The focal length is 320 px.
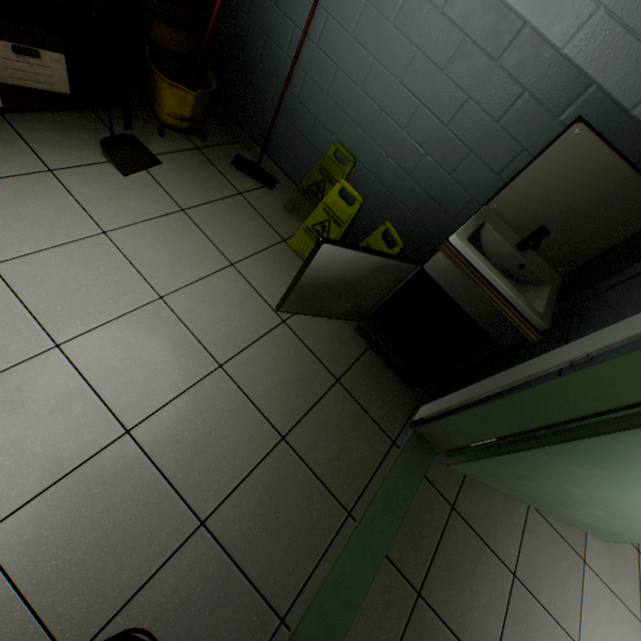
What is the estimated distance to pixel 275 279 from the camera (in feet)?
7.12

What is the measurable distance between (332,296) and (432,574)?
1.54m

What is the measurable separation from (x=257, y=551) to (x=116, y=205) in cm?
200

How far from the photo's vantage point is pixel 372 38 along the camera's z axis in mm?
1831

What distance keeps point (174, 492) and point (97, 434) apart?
401 mm

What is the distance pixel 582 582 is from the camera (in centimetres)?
204

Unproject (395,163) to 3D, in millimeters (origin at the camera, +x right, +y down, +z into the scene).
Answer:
(486, -1020, 2086)

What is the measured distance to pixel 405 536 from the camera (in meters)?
1.69

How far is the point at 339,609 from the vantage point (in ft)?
4.51

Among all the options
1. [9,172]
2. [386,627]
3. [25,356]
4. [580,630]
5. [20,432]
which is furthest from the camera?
[580,630]

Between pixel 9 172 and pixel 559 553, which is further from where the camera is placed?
pixel 559 553

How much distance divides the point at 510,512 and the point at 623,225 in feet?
5.87

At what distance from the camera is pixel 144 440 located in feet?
4.57

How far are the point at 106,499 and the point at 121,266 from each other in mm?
1129

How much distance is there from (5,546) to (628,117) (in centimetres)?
292

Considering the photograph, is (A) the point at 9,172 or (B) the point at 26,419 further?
(A) the point at 9,172

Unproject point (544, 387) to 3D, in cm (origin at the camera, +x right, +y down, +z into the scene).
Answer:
(97, 29, 138)

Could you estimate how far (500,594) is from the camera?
176 cm

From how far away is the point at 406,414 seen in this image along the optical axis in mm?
2092

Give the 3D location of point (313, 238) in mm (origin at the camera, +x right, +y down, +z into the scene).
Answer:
(-46, -573, 2250)

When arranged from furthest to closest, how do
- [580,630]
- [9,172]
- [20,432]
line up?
[580,630]
[9,172]
[20,432]

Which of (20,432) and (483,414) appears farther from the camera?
(483,414)

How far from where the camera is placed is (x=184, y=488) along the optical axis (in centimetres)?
137
